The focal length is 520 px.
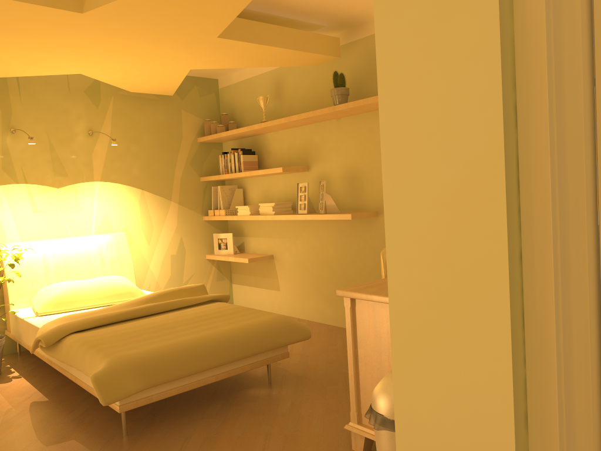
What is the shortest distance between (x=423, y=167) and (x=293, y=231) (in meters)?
3.52

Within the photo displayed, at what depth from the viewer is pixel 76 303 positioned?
151 inches

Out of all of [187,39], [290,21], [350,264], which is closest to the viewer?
[187,39]

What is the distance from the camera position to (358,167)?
4.10m

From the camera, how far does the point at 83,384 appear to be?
2794 mm

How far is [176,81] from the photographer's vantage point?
4.39 m

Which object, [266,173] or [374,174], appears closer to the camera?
[374,174]

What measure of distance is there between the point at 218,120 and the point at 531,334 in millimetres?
4724

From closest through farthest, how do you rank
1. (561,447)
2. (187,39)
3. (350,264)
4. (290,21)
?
(561,447) < (187,39) < (290,21) < (350,264)

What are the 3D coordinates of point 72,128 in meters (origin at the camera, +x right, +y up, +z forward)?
(-1.97, 0.84, 4.51)

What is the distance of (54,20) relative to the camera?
280cm

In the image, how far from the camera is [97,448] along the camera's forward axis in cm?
247

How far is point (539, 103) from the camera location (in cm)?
112

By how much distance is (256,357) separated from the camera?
2.96m

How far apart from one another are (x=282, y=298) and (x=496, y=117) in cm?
400

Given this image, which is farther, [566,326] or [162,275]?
[162,275]

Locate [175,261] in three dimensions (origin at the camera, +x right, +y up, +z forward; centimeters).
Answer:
(-124, -36, 517)

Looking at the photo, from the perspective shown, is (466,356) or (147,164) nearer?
(466,356)

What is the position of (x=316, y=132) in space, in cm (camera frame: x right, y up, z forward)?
(14, 79, 443)

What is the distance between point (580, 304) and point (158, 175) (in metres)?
4.40

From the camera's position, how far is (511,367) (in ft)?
3.78

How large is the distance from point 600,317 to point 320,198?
10.1 ft

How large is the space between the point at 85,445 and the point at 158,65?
2.61 metres
